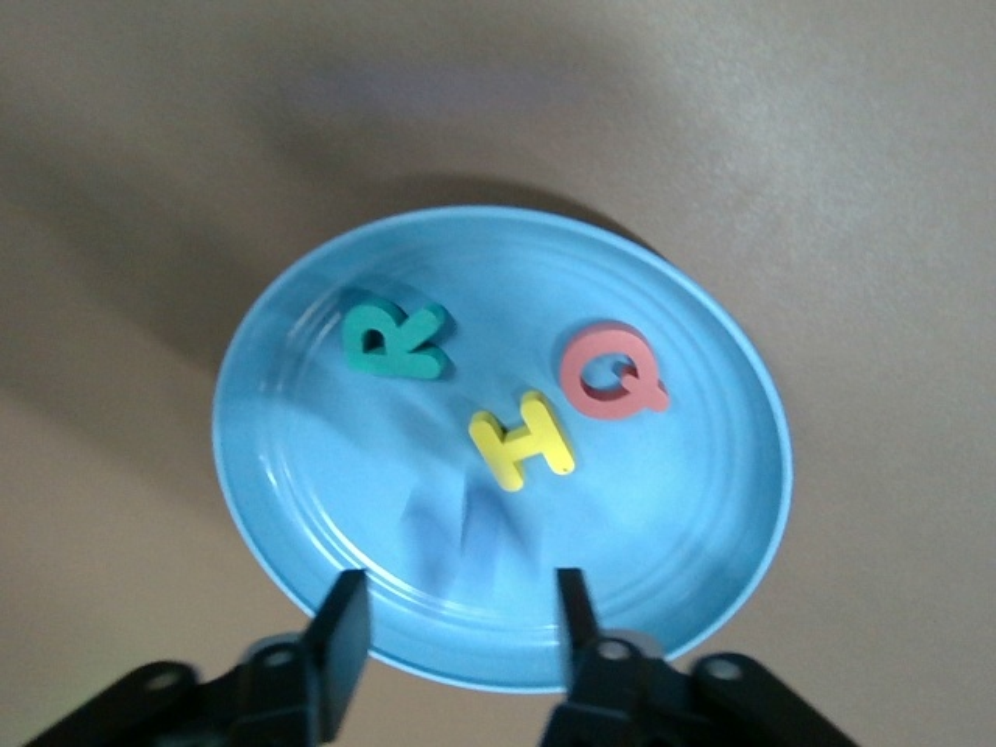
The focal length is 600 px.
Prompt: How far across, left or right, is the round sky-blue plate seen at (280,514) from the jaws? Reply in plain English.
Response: For the round sky-blue plate seen at (280,514): 7.5 cm to the left.

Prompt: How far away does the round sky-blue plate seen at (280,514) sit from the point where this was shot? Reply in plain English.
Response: It's roughly 23.6 cm from the lens.

